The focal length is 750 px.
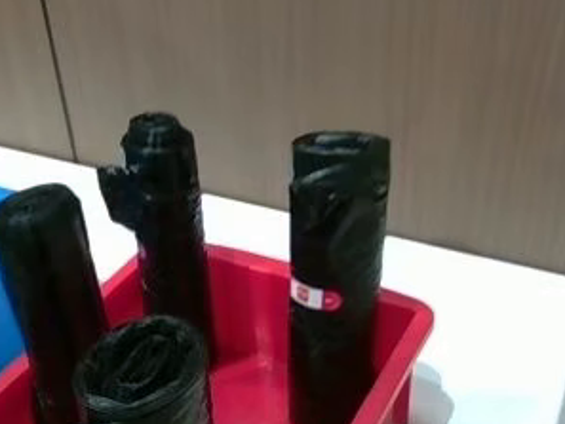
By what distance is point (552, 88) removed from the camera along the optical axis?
0.476 meters

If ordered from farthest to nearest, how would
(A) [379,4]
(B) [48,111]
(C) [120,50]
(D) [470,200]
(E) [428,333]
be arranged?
1. (B) [48,111]
2. (C) [120,50]
3. (D) [470,200]
4. (A) [379,4]
5. (E) [428,333]

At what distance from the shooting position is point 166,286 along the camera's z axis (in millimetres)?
415

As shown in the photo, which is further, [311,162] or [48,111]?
[48,111]

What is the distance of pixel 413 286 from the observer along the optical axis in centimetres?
53.1

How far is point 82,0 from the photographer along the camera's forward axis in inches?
23.99

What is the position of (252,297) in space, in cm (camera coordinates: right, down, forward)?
(-1.9, 5.1, 44.1)

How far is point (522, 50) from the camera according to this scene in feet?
1.550

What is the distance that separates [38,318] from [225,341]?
0.545ft

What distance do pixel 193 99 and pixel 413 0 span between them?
7.88 inches

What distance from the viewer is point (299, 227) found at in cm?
35.4

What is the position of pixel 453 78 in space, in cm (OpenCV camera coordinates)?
(10.9, -8.6, 50.1)

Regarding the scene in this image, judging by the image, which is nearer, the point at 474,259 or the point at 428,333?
the point at 428,333

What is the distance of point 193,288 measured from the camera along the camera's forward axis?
42.0 cm

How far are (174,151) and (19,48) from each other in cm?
36.3

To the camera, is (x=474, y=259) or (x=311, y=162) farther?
(x=474, y=259)

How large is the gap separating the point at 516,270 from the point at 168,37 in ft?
1.028

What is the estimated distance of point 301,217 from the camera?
1.146 feet

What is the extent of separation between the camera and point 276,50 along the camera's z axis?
0.551 m

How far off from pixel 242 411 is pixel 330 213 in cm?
14.5

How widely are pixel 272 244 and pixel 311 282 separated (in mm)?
219

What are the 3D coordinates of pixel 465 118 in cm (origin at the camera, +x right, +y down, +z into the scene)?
(11.9, -6.1, 51.1)

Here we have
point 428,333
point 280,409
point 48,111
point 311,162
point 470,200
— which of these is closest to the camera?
point 311,162
